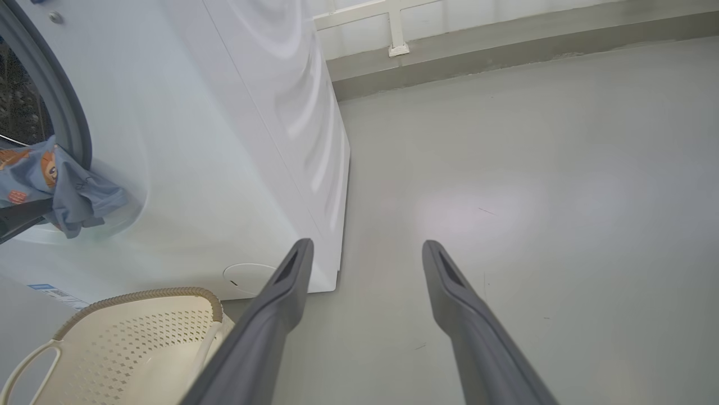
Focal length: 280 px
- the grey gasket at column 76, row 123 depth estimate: 23.5 cm
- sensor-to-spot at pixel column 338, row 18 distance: 75.4 cm
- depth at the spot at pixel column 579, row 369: 30.3 cm
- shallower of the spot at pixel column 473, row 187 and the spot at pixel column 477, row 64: the spot at pixel column 473, row 187
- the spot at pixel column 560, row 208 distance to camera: 44.6 cm
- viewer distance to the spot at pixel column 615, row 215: 41.4 cm
